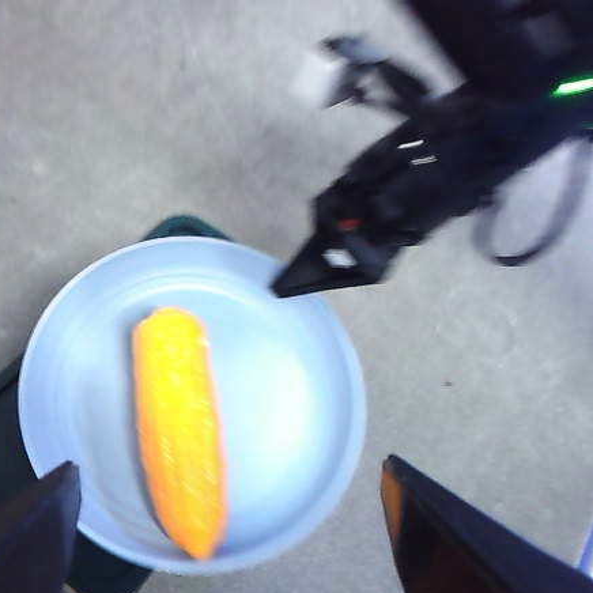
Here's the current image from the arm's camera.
- What's the distance between the gripper's fingertips and the light-blue plate at x=284, y=363?
- 28.3 cm
- Lateral offset, tool tip to the yellow-orange corn at x=178, y=425?
- left: 3.1 cm
- From the tips of the fingers, how far forward along the approach axis is the yellow-orange corn at x=178, y=425?
- 19.6 cm
